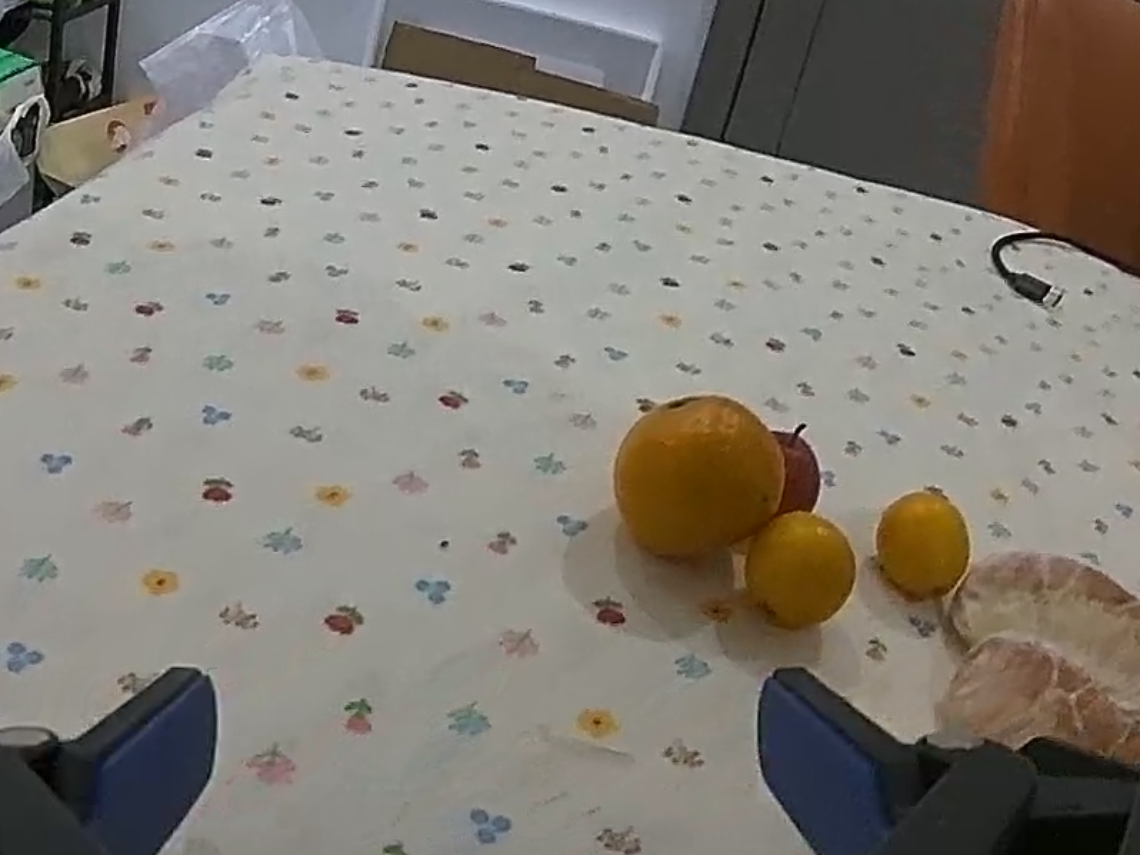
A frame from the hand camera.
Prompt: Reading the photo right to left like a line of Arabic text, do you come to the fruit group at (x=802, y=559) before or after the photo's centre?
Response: before

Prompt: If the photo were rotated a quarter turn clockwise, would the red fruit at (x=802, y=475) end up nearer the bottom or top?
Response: bottom

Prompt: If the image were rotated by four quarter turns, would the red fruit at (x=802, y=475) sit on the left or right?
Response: right

